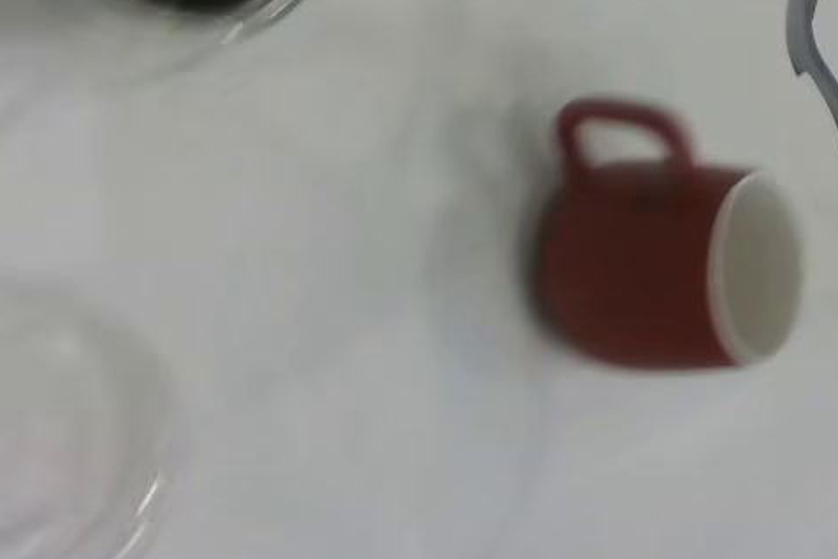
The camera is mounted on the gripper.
> Was the camera aimed too far left to have the red cup centred?
Yes.
> Suppose the red cup gets flicked horizontally so it leaves the picture as soon as possible. Does it go left or right?
Right.
